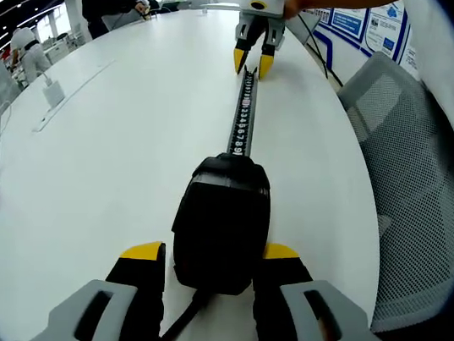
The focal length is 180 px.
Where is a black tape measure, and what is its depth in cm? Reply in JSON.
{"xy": [221, 226], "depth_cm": 7.0}
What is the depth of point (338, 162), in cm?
19.5
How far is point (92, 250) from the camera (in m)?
0.126
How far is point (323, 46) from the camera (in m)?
2.406
